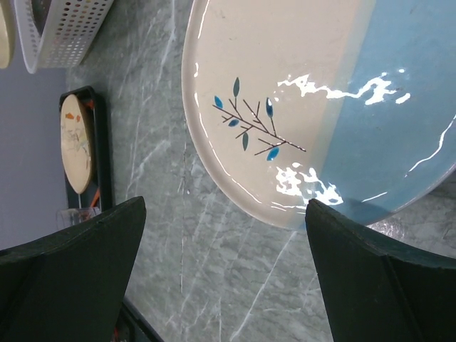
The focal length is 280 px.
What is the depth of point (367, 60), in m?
0.137
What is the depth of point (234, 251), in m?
0.292
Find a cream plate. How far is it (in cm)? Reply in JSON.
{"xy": [75, 120], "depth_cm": 60.2}
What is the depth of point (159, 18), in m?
0.351
